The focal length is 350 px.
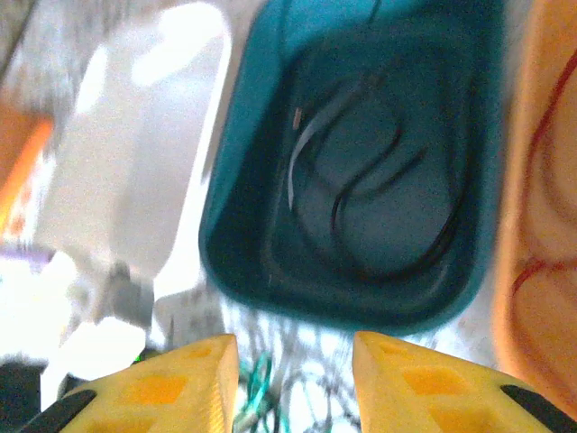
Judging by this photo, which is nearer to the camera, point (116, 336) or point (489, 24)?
point (116, 336)

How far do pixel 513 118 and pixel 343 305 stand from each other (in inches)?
5.77

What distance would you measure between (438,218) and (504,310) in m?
0.09

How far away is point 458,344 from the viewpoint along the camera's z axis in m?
0.21

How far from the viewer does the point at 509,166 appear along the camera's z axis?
0.530 feet

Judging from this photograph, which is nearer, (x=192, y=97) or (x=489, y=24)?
(x=489, y=24)

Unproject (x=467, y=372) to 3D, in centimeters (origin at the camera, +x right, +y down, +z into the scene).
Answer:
(3.4, 3.0, 6.8)

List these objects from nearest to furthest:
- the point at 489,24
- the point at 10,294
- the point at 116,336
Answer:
the point at 116,336 < the point at 489,24 < the point at 10,294

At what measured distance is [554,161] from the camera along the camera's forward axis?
0.685 ft

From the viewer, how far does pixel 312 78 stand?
0.30 metres

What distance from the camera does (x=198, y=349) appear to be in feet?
0.26

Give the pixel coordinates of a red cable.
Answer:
(526, 272)

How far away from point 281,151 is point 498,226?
0.569ft

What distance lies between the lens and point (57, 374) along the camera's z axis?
7.62 inches

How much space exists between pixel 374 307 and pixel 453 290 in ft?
0.22

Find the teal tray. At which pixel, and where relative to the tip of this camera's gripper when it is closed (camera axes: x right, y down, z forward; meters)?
[225, 216], offset (-0.045, -0.035, 0.145)

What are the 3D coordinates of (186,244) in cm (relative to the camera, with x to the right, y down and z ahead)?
(-7.1, 1.9, 23.9)

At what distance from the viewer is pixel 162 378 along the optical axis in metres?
0.07

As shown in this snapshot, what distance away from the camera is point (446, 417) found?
0.06 m
